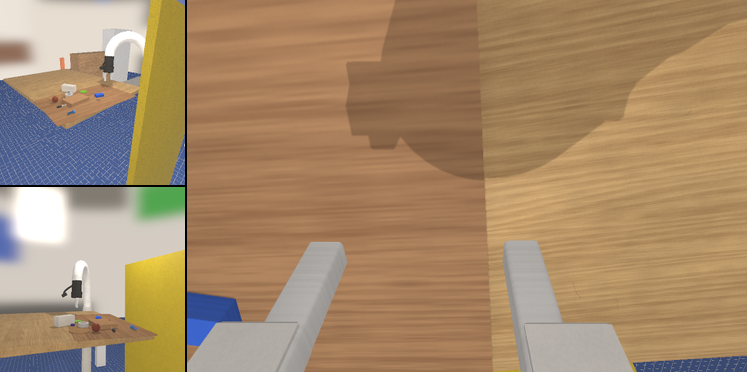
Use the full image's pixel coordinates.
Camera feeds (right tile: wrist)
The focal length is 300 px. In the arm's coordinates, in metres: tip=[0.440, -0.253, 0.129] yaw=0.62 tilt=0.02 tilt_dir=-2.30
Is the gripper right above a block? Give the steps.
Block: at (190, 315)
Going straight down, the gripper lands at: (435, 166)
Offset right in the picture ≈ -0.171 m
Offset up in the picture ≈ -0.109 m
Picture right, in the arm's axes = (cos(yaw), sin(yaw)) = (cos(0.62), sin(0.62)) = (0.814, 0.581)
Picture up, in the arm's axes = (-sin(yaw), cos(yaw)) = (-0.581, 0.814)
Move = offset right · picture right + offset up · picture up = -0.171 · (0.814, 0.581) + (-0.109) · (-0.581, 0.814) = (-0.076, -0.188) m
New position = tip + move = (0.440, -0.253) + (-0.076, -0.188) = (0.364, -0.441) m
Distance to move = √((-0.076)² + (-0.188)²) = 0.203 m
Lined up (within 0.02 m)? 0.203 ≥ 0.02, so no
